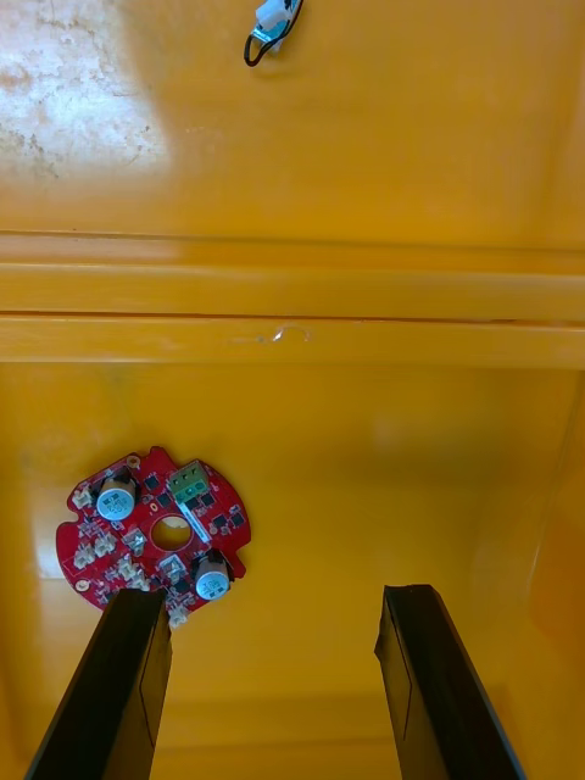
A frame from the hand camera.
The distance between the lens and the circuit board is 0.235 meters.
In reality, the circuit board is 0.091 meters wide.
